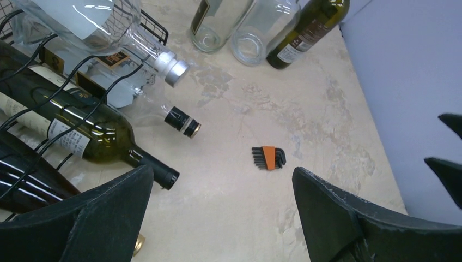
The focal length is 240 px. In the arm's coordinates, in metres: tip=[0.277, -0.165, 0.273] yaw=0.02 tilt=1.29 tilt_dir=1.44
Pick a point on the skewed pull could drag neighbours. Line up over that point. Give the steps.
Skewed pull could drag neighbours: pixel (103, 69)
Spot straight below the gripper: (150, 208)
Offset right in the image ≈ -0.100 m
Offset up in the image ≈ 0.164 m
Image right, in the arm's axes = (cos(yaw), sin(yaw)) = (cos(0.02), sin(0.02)) = (1.000, 0.020)
Image up, in the arm's axes = (-sin(yaw), cos(yaw)) = (-0.020, 1.000)
Move = offset right × image right + offset up × image up = -0.100 × (1.000, 0.020) + 0.164 × (-0.020, 1.000) = (-0.103, 0.162) m
New position = tip + move = (0.277, -0.165) + (-0.103, 0.162) = (0.174, -0.003) m
Distance to move = √((-0.103)² + 0.162²) = 0.192 m
Lined up before moving (within 0.02 m)? 0.192 ≥ 0.02, so no
